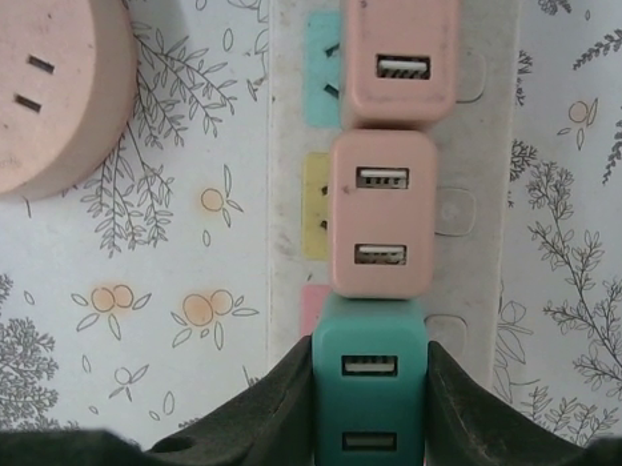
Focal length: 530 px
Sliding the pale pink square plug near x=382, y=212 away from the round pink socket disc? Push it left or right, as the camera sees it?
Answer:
right
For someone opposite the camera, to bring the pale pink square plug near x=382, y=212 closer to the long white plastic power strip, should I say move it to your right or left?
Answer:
left
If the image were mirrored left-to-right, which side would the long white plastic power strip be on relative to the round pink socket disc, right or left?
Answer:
left
